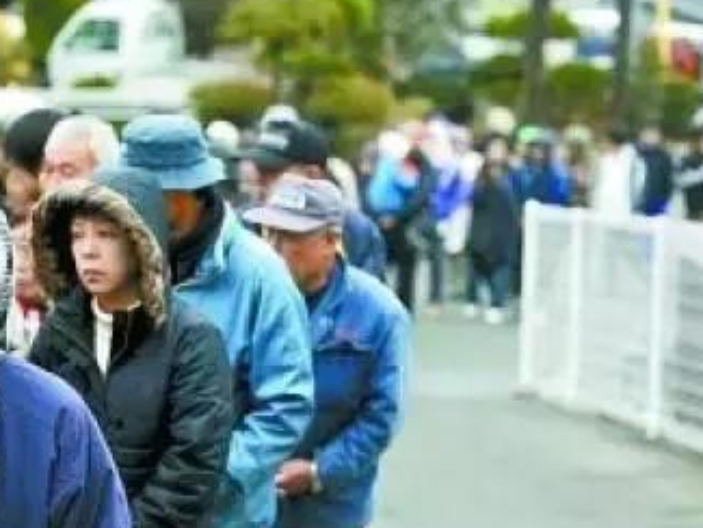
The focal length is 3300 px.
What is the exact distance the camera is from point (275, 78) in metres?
43.3

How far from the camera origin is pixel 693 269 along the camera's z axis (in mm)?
17478

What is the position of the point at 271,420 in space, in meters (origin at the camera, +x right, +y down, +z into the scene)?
(-0.20, 0.39, 8.14)

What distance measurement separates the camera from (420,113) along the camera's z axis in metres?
40.9

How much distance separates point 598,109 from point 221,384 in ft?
133

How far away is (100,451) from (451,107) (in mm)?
41876

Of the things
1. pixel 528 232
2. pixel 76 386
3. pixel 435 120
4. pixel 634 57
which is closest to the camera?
pixel 76 386

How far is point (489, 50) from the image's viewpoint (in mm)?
53006

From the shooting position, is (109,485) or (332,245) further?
(332,245)

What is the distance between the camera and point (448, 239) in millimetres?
29020

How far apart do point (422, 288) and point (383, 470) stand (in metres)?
13.7

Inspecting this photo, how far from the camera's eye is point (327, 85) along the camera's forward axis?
4130cm

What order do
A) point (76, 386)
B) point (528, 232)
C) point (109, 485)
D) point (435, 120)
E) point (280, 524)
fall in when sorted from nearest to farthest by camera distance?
point (109, 485), point (76, 386), point (280, 524), point (528, 232), point (435, 120)

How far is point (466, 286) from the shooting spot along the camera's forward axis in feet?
96.9

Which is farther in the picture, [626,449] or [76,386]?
[626,449]

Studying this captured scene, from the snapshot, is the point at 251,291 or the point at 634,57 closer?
the point at 251,291

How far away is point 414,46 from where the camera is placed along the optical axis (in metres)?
49.8

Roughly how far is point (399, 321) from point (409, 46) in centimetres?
4036

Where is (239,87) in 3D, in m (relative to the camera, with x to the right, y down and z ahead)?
(-1.43, -2.24, 41.80)

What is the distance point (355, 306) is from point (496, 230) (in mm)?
17608

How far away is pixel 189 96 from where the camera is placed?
4300cm

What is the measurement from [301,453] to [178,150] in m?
1.82

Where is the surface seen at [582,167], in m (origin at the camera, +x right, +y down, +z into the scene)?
(2.30, -0.95, 32.77)
